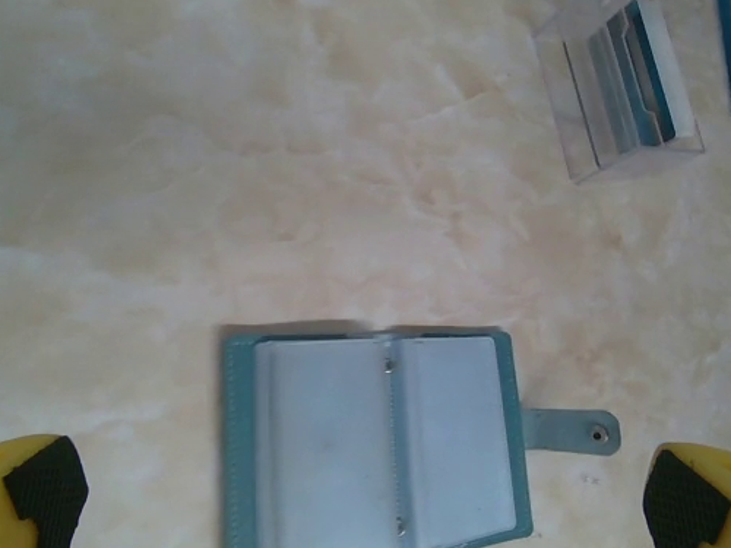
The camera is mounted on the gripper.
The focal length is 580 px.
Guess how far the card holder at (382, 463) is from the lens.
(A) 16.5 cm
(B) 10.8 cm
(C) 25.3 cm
C
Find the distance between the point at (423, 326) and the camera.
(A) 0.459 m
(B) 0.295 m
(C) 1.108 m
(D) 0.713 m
B
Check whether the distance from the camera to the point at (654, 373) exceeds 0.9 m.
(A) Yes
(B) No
B
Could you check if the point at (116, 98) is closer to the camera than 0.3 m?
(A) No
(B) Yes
B
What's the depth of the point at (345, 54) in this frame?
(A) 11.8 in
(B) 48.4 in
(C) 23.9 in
A
